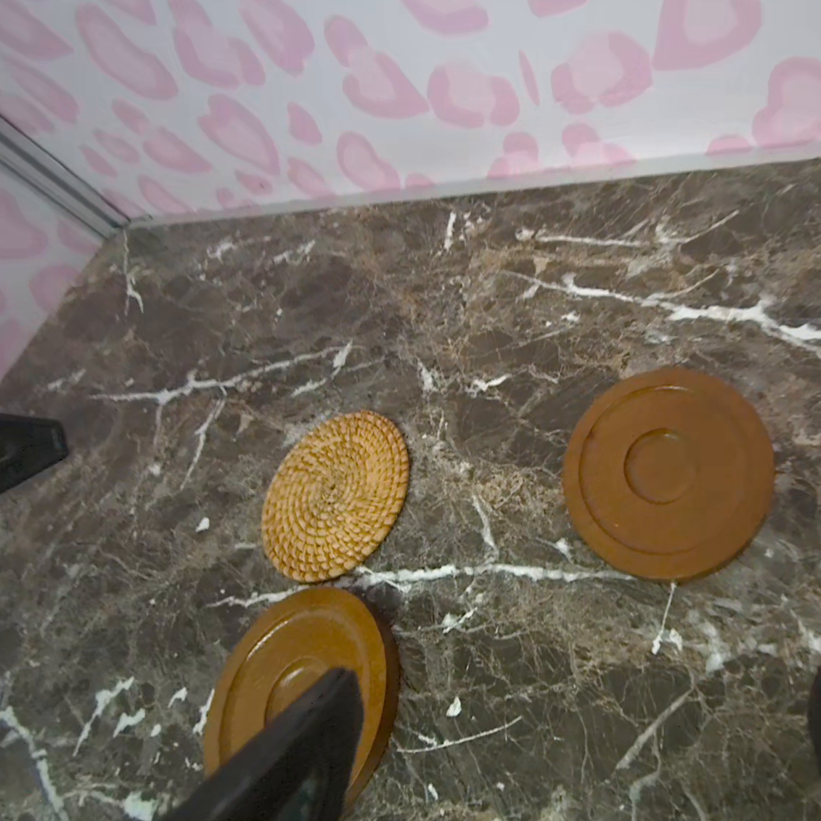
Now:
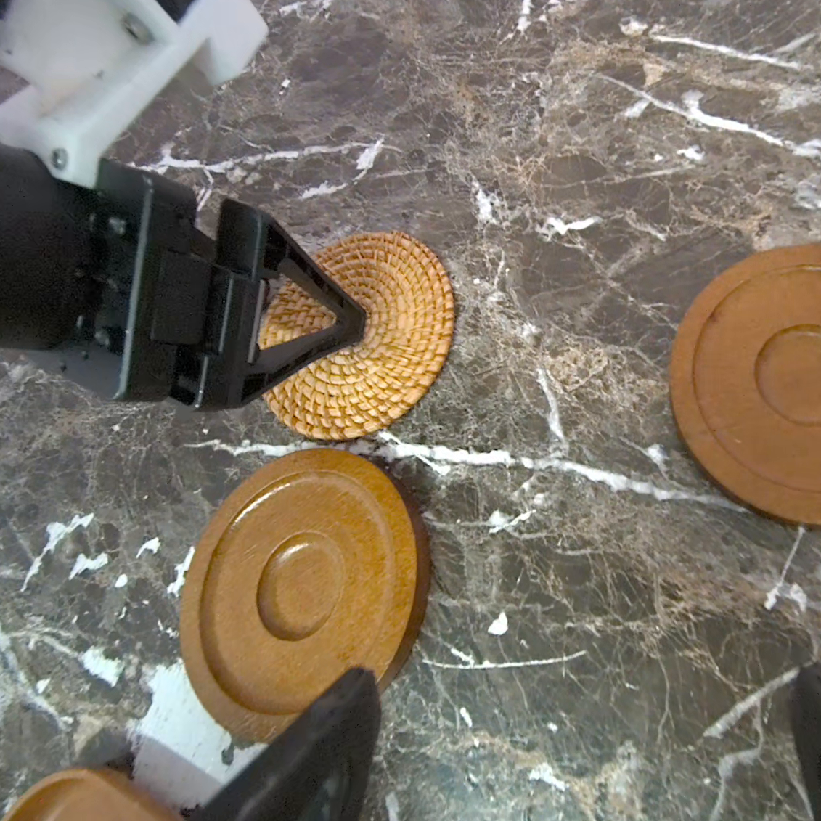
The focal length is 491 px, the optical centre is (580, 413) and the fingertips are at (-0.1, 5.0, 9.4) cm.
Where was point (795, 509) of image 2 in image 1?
[661, 570]
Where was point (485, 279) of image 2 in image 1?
[431, 433]
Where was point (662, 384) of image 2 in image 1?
[562, 491]
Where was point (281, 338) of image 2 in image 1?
[279, 507]
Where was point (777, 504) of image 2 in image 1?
[647, 568]
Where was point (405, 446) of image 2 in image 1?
[377, 574]
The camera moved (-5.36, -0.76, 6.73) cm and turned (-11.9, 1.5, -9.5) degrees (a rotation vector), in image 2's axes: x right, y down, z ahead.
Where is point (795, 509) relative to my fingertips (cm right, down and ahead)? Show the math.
Match in image 1: (661, 570)
Lens distortion: small
Without the rotation = (661, 570) rotated by (11.9, -1.5, 9.5) degrees = (627, 473)
Parallax in x = 627 - 795 = -168 px
Pixels from centre = 627 - 580 = 47 px
Depth = (focal length * move right - pixels from centre * move ahead) / parallax = (491 * (-5.36) - 47 * 6.73) / (-168) = (-2631.76 - 316.31) / (-168) = -2948.07 / (-168) = 17.5 cm
Right of the camera: about 7.7 cm
Down from the camera: about 3.2 cm
Offset = (right, down, depth) - fingertips = (7.7, 3.2, 17.5) - (-0.1, 5.0, 9.4) = (7.8, -1.8, 8.1) cm
Between the fingers? no
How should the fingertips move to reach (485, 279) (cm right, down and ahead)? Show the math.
Match in image 1: (431, 433)
Lens distortion: small
Without the rotation = (431, 433) rotated by (11.9, -1.5, 9.5) degrees = (421, 304)
Parallax in x = 421 - 485 = -64 px
Pixels from centre = 421 - 580 = -159 px
Depth = (focal length * move right - pixels from centre * move ahead) / parallax = (491 * (-5.36) - (-159) * 6.73) / (-64) = (-2631.76 - (-1070.07)) / (-64) = -1561.69 / (-64) = 24.4 cm
Right of the camera: about -4.7 cm
Down from the camera: about -6.3 cm
Offset = (right, down, depth) - fingertips = (-4.7, -6.3, 24.4) - (-0.1, 5.0, 9.4) = (-4.6, -11.3, 15.0) cm
Between the fingers? no
